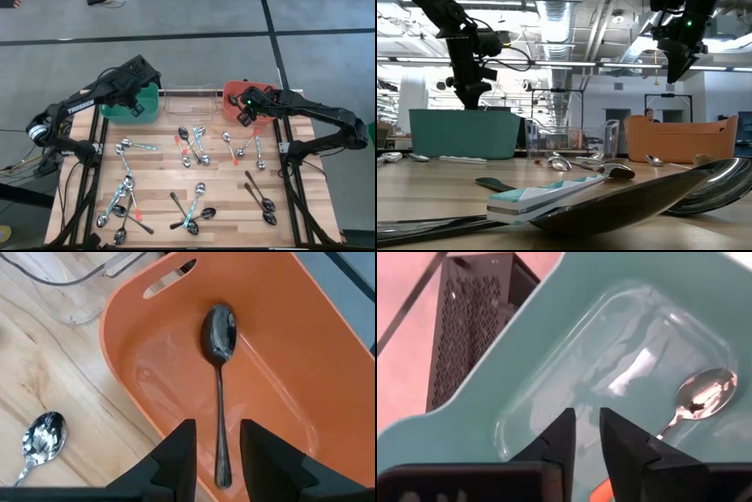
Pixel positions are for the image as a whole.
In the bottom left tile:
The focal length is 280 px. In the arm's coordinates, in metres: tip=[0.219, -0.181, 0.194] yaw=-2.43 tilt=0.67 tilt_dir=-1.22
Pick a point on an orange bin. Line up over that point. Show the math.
Orange bin: at (328, 364)
Where the gripper would land: (152, 449)
Gap right in the picture ≈ 0.163 m
Gap up in the picture ≈ 0.082 m
Picture right, in the arm's axes = (cos(yaw), sin(yaw)) = (cos(-2.43), sin(-2.43)) = (-0.757, -0.653)
Picture up, in the arm's axes = (-sin(yaw), cos(yaw)) = (0.653, -0.757)
Move = gap right × picture right + gap up × picture up = 0.163 × (-0.757, -0.653) + 0.082 × (0.653, -0.757) = (-0.070, -0.169) m
New position = tip + move = (0.219, -0.181) + (-0.070, -0.169) = (0.149, -0.350) m
Distance to move = √((-0.070)² + (-0.169)²) = 0.183 m
Lined up to begin with (within 0.02 m)? 0.183 ≥ 0.02, so no
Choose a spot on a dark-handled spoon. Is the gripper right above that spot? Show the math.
Dark-handled spoon: at (220, 375)
Where the gripper would land: (152, 449)
Gap right in the picture ≈ 0.075 m
Gap up in the picture ≈ 0.084 m
Picture right, in the arm's axes = (cos(yaw), sin(yaw)) = (cos(-2.43), sin(-2.43)) = (-0.757, -0.653)
Picture up, in the arm's axes = (-sin(yaw), cos(yaw)) = (0.653, -0.757)
Move = gap right × picture right + gap up × picture up = 0.075 × (-0.757, -0.653) + 0.084 × (0.653, -0.757) = (-0.002, -0.113) m
New position = tip + move = (0.219, -0.181) + (-0.002, -0.113) = (0.217, -0.294) m
Distance to move = √((-0.002)² + (-0.113)²) = 0.113 m
Lined up (within 0.02 m)? 0.113 ≥ 0.02, so no
